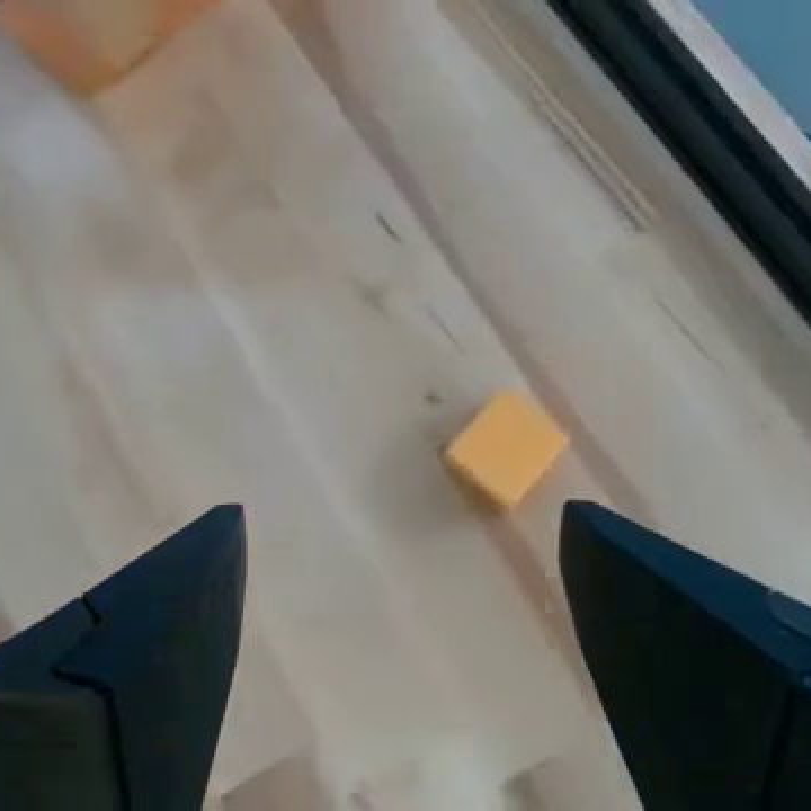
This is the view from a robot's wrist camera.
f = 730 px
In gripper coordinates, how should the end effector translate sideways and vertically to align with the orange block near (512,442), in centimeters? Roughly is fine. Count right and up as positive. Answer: +5, -4
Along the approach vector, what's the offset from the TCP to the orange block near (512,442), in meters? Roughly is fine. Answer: 0.13
